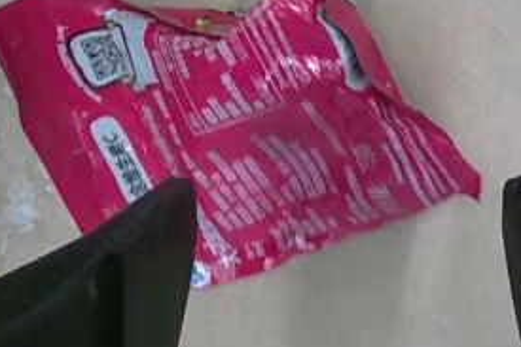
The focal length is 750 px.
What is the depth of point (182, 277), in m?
0.139
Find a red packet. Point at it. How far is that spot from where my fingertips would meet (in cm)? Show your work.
Where the fingertips would meet: pixel (348, 191), depth: about 15.0 cm
Red packet: pixel (230, 124), depth: about 17.0 cm
Forward = object depth - fingertip depth = 17.0 - 15.0 = 2.0 cm
Right of the fingertips: about -2.7 cm
Down from the fingertips: about -1.3 cm
Total distance = sqrt(forward^2 + right^2 + down^2) = sqrt(2.0^2 + (-2.7)^2 + (-1.3)^2) = 3.6 cm
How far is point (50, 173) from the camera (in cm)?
18.2
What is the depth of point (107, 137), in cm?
17.7
